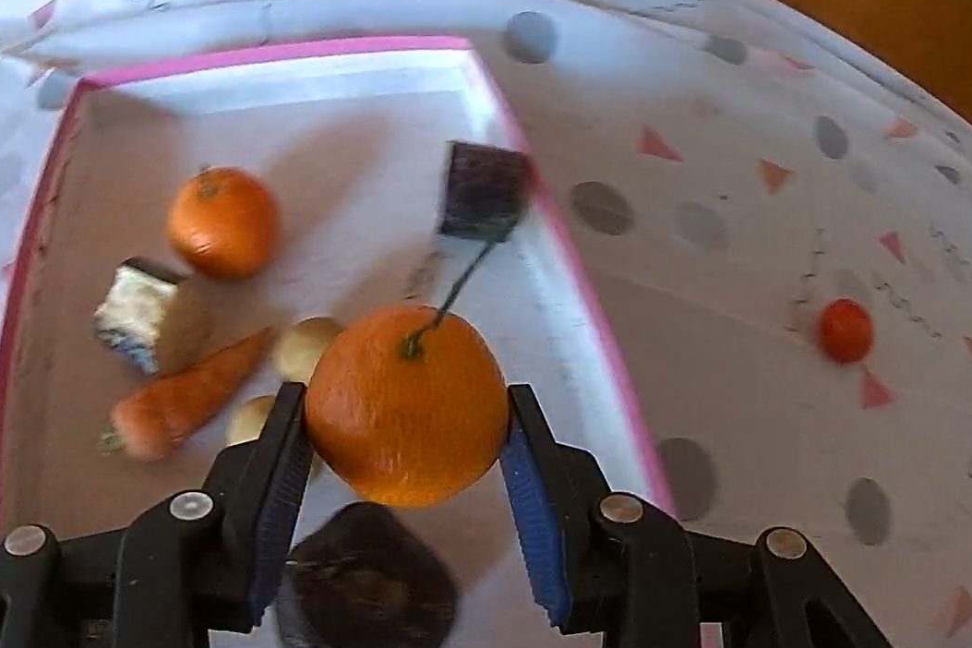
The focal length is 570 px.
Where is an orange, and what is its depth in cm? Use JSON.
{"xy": [405, 420], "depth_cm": 9.5}
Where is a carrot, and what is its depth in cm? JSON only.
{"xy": [154, 420], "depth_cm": 14.6}
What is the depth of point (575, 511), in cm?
7.5
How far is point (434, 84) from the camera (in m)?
0.265
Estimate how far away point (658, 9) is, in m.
0.358
